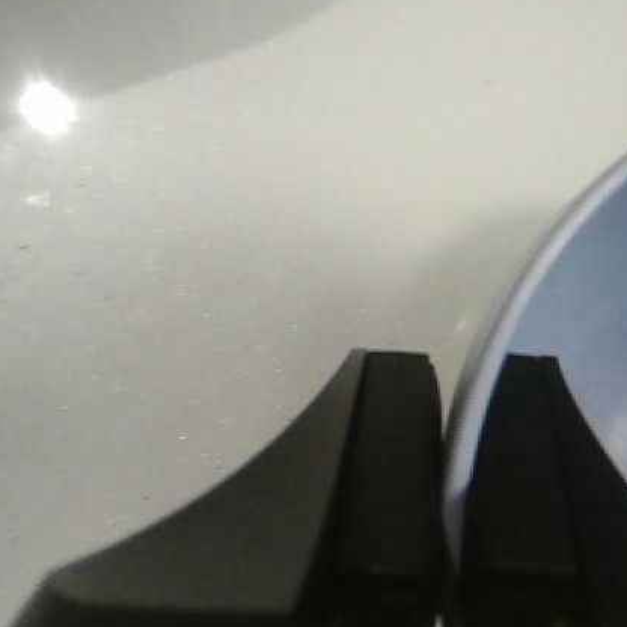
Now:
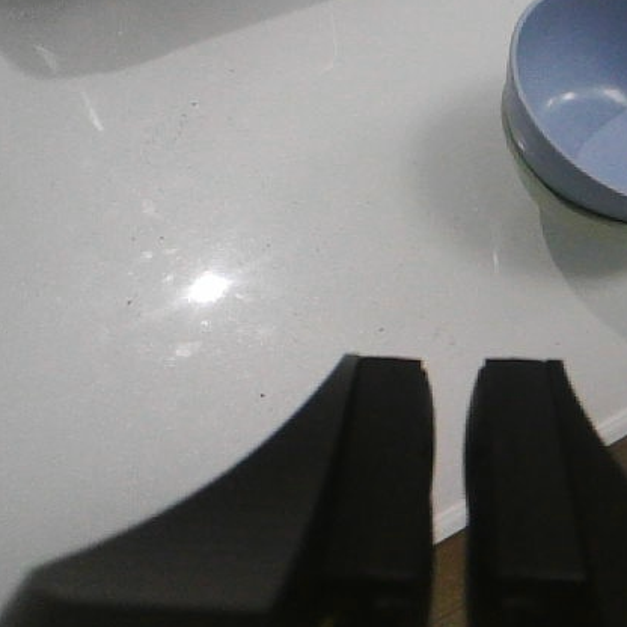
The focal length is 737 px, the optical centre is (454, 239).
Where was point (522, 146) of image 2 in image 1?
hidden
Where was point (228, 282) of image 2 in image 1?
hidden
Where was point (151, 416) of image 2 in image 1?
out of view
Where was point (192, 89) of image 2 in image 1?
[21, 218]
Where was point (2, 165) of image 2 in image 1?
out of view
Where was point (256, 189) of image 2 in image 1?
[132, 400]
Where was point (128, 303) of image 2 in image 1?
out of view
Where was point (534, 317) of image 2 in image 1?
hidden
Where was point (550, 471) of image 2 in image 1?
on the gripper
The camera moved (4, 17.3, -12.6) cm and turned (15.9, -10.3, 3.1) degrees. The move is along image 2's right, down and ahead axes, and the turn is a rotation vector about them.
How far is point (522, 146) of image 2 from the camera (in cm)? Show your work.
Match in image 1: hidden, so can't triangulate
Estimated depth ≈ 32.7 cm
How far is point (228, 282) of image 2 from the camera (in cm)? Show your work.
Match in image 1: hidden, so can't triangulate
Estimated depth ≈ 37.2 cm
